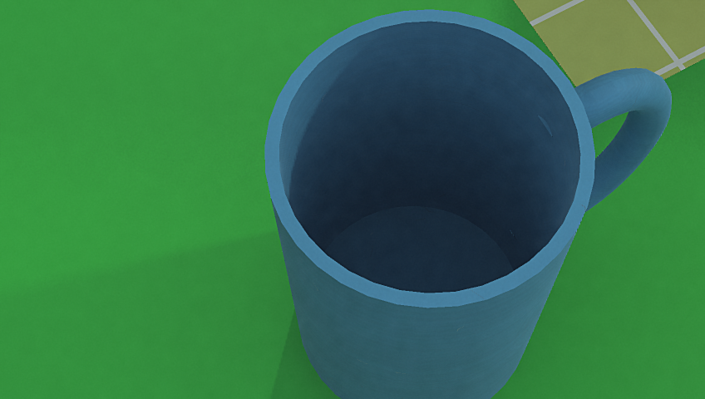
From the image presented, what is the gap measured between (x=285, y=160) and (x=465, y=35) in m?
0.048

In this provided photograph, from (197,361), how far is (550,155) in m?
0.126

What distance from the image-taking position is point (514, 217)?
12.17 inches

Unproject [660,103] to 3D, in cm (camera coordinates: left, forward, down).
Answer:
(-7.2, 26.7, -2.3)

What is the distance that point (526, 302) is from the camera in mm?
240

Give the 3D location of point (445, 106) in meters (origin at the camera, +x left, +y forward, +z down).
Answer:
(-0.023, 0.282, -0.023)

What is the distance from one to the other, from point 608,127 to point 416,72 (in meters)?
0.109

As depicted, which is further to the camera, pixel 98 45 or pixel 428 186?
pixel 98 45

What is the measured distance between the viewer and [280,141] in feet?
0.777

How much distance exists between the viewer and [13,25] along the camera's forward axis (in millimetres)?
374

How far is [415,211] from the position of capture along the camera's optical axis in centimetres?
34.0

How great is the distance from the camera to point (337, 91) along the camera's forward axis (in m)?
0.261

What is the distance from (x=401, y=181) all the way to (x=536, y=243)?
0.156 feet

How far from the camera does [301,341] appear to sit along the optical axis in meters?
0.329

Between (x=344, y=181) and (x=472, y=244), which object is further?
(x=472, y=244)

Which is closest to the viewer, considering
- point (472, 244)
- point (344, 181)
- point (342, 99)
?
point (342, 99)

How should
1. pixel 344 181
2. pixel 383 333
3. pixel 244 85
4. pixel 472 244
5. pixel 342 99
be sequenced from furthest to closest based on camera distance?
pixel 244 85, pixel 472 244, pixel 344 181, pixel 342 99, pixel 383 333

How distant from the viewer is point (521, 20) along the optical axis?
0.371 metres

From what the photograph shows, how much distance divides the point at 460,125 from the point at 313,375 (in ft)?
0.287

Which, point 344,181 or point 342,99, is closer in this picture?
point 342,99

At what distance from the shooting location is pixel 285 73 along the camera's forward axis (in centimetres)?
36.5

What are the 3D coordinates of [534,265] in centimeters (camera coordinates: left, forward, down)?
(-3.6, 22.4, 1.3)
